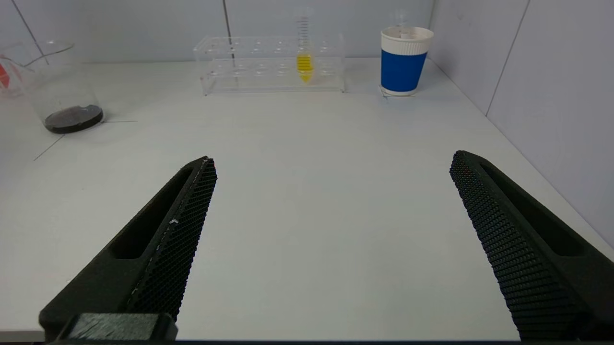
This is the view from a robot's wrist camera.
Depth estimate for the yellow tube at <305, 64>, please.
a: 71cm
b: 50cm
b

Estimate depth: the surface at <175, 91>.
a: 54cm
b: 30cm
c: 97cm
a

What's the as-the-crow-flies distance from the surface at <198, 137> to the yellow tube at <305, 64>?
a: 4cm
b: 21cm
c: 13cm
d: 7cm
b

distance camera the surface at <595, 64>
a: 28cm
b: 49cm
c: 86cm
a

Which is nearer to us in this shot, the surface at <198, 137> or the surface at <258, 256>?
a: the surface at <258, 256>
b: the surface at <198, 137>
a

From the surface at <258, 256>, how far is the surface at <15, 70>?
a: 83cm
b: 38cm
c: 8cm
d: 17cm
b

